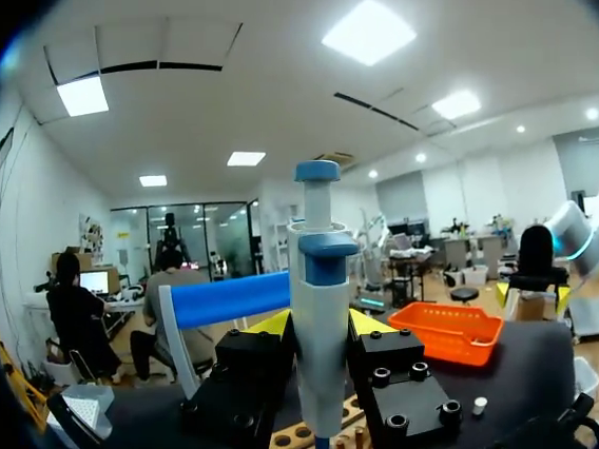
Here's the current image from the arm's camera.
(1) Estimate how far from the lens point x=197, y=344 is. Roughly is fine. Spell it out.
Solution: one hundred fifteen centimetres
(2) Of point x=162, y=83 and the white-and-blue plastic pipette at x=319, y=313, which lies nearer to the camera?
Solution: the white-and-blue plastic pipette at x=319, y=313
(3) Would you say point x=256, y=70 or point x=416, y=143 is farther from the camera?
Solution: point x=416, y=143
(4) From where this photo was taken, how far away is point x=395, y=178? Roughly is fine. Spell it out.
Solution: five hundred ninety centimetres
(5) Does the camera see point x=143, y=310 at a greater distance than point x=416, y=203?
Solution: no
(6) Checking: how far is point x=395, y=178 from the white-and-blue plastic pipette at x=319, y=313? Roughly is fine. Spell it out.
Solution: six hundred fifty-eight centimetres
